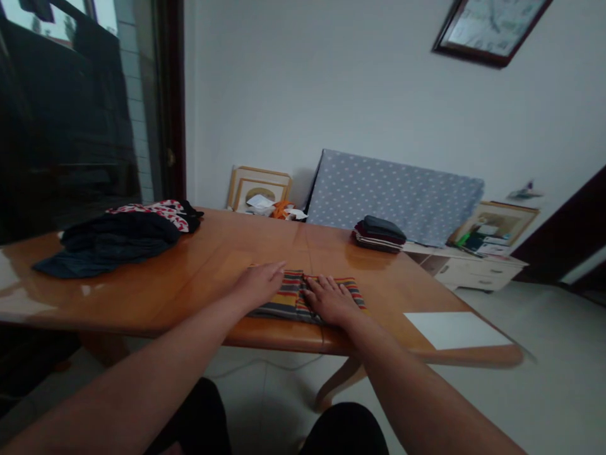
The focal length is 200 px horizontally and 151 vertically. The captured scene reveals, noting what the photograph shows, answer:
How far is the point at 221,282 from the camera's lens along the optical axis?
1.486ft

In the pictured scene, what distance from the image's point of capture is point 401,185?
157.4 centimetres

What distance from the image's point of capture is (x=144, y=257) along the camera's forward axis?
50.4 centimetres

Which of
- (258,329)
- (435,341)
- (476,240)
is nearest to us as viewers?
(258,329)

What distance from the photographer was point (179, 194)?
1.448 m

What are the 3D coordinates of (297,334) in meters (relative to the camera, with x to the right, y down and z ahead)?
(-0.010, 0.268, 0.372)

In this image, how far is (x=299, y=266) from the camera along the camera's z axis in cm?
60.8

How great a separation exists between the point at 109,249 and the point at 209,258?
0.721 feet

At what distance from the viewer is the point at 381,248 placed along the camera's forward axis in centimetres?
88.0

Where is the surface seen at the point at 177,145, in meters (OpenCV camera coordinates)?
(-0.816, -0.708, 1.303)

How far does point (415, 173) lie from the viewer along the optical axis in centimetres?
150.1

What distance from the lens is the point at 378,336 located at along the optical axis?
0.994 feet

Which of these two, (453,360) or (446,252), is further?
(446,252)

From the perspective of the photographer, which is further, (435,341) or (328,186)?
(328,186)

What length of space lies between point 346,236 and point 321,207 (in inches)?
27.45

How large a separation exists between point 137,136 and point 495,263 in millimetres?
3150

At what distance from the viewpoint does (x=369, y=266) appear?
70.7 centimetres

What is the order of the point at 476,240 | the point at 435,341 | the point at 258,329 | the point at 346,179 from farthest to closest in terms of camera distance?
the point at 476,240 > the point at 346,179 > the point at 435,341 > the point at 258,329

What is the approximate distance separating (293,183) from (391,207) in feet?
2.767

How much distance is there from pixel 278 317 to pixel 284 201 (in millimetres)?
1376

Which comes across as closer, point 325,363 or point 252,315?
point 252,315

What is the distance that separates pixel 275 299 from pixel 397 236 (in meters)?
0.612

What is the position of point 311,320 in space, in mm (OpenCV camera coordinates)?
(16, 240, 385)
